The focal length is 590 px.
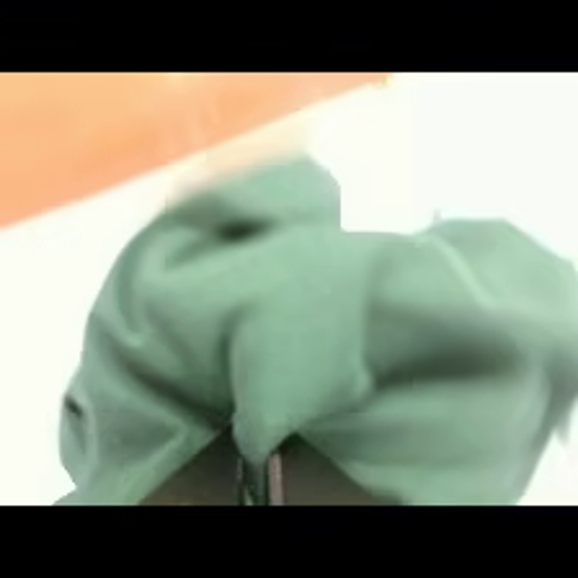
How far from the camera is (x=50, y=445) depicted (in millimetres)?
286
